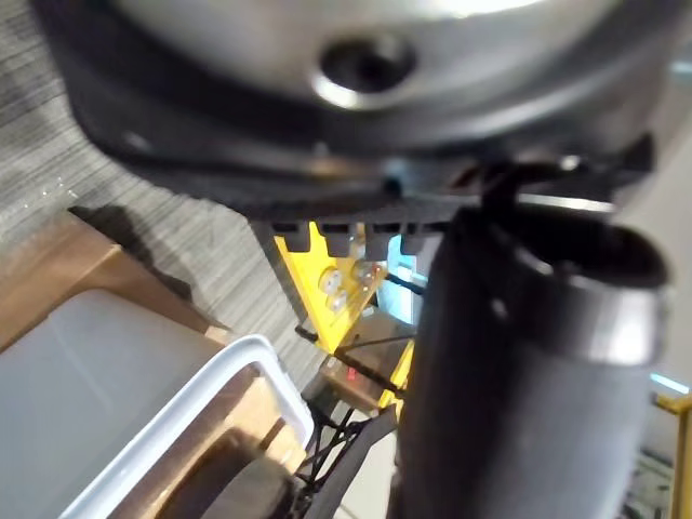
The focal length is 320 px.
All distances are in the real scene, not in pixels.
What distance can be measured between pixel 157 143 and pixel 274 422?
0.528 metres

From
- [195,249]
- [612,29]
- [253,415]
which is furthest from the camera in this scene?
[195,249]

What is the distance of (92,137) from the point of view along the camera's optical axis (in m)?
0.052

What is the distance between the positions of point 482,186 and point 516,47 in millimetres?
20

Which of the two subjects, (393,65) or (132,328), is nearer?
(393,65)

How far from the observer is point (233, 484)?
374 mm

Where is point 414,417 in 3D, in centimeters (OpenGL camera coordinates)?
(1.1, -2.9, -6.6)

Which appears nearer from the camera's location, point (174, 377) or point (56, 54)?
point (56, 54)

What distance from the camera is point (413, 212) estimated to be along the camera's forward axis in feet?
0.232

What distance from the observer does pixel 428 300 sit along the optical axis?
0.062 m

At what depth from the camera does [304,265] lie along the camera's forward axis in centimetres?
105.8

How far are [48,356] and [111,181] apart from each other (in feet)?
1.424

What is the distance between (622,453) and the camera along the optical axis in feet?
0.158

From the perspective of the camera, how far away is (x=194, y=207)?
2.999ft

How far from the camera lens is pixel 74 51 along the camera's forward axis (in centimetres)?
4.1

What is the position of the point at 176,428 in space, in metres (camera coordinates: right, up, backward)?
(-0.193, -0.159, -0.339)

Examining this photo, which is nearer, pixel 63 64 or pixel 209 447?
pixel 63 64

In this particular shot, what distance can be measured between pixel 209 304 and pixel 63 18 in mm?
1190

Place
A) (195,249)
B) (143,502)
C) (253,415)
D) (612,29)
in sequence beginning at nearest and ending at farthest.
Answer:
(612,29) → (143,502) → (253,415) → (195,249)

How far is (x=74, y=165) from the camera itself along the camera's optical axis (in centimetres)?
63.7

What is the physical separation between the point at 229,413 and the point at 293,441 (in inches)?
9.59

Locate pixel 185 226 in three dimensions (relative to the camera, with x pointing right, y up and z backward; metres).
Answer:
(-0.497, 0.145, -0.914)

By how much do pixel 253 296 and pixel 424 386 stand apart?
1337 mm
